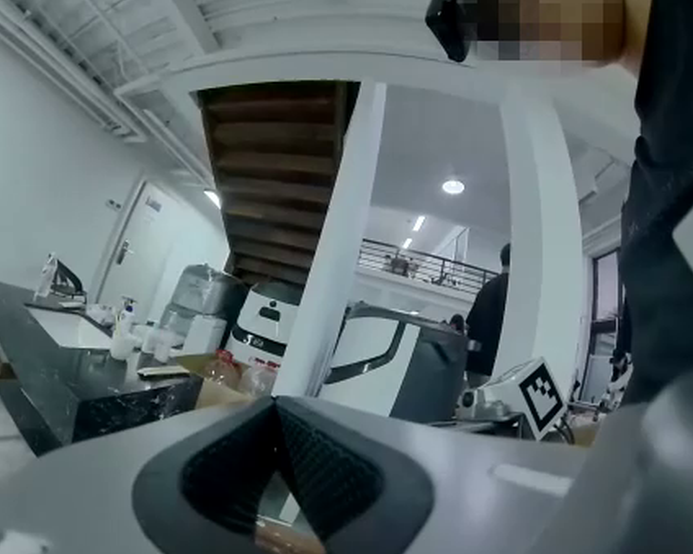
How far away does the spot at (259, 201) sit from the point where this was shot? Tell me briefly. Approximately 2.45 m.
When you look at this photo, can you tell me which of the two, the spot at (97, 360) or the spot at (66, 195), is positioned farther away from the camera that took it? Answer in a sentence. The spot at (66, 195), it's more distant.
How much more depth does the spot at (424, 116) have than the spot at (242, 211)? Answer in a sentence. I'd say 1.50 m.
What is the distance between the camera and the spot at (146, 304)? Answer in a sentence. It's about 2.96 m away.
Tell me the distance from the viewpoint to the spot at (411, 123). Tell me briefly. 4.15 m.
